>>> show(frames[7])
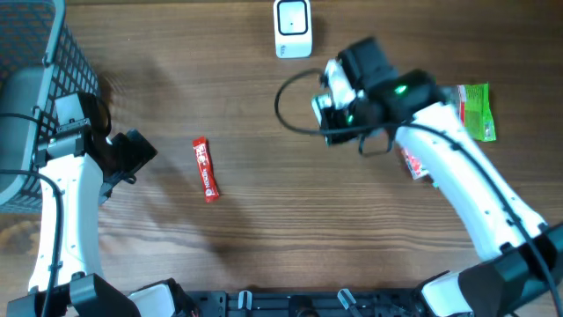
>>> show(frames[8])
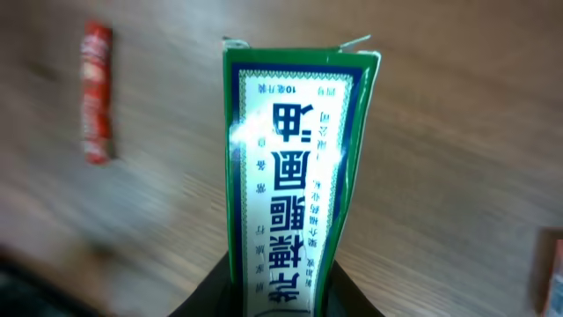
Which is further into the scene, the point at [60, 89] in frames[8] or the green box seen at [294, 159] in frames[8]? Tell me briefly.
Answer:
the point at [60, 89] in frames[8]
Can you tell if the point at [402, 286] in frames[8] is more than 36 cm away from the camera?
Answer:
nope
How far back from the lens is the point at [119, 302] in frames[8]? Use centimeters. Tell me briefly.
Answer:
Looks like 37.8 cm.
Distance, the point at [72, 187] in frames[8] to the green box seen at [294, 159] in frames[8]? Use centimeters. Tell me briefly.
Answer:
Approximately 42.0 cm.
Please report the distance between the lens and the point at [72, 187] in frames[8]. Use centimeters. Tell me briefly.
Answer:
Depth: 37.7 cm.
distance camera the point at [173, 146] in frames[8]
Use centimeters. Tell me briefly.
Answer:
The depth is 32.7 cm.
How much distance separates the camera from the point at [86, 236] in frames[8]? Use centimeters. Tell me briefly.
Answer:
I'd say 38.0 cm.
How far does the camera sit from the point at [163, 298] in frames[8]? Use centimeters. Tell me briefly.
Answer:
Its depth is about 35.8 cm.
